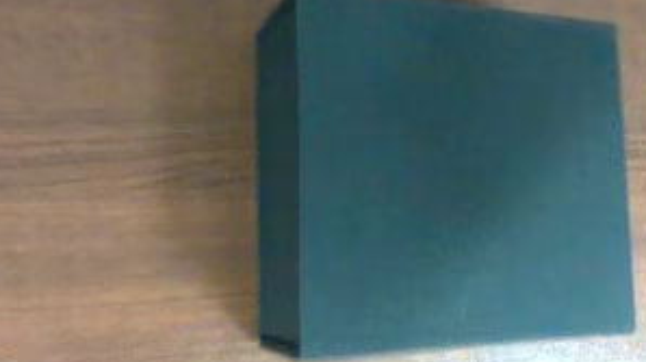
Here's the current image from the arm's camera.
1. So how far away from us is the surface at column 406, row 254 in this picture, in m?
0.351 m.
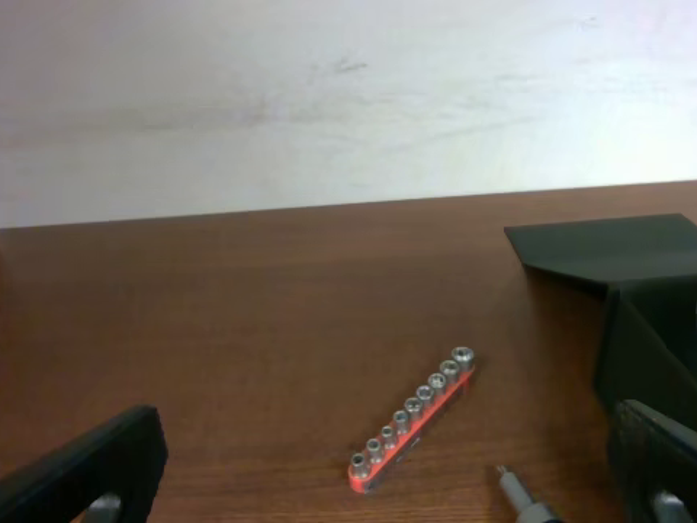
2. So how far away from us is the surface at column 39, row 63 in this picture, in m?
0.573 m.
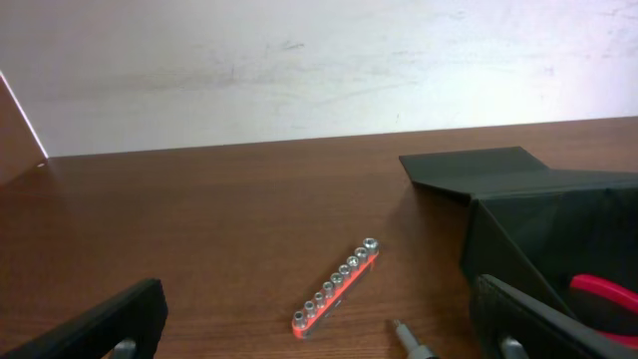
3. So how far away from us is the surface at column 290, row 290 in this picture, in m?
0.316 m.
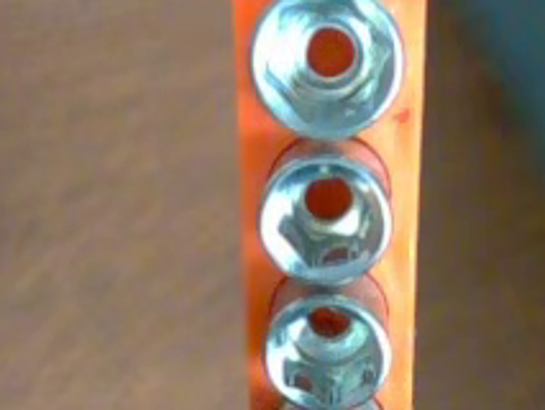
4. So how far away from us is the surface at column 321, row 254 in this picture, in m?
0.072 m.
